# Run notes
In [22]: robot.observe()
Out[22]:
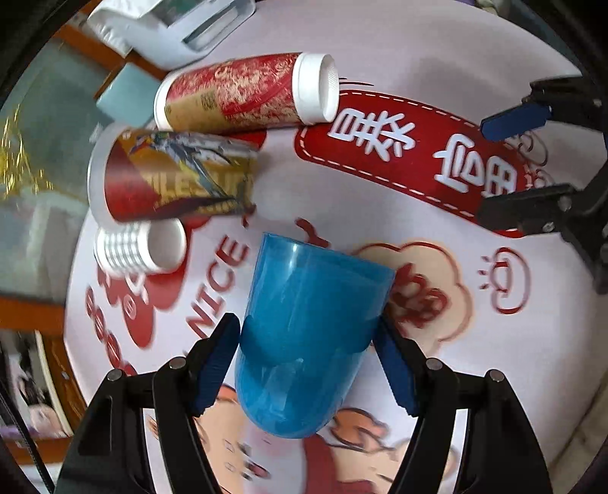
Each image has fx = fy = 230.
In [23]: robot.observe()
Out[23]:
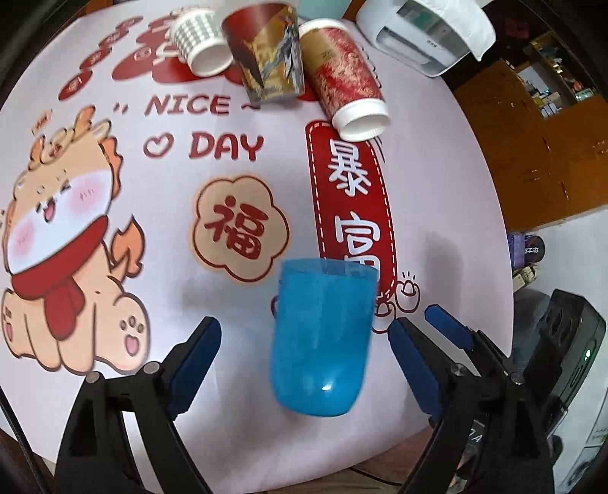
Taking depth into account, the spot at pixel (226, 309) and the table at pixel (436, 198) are 31.7 centimeters apart.
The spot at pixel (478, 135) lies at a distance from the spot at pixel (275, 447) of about 228.1 centimeters.
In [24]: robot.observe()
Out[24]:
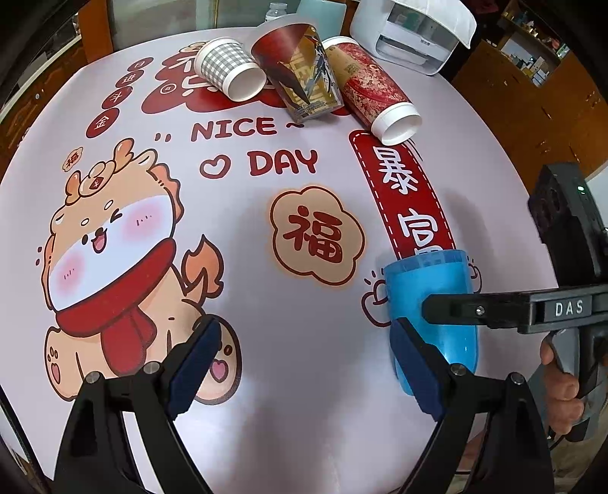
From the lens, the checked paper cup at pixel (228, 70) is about 18.8 centimeters away.
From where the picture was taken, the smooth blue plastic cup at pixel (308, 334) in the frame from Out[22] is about 8.8 centimeters away.
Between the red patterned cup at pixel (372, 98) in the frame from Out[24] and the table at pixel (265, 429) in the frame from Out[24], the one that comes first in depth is the table.
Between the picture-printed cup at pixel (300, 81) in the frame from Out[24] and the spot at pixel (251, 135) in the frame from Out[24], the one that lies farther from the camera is the spot at pixel (251, 135) in the frame from Out[24].
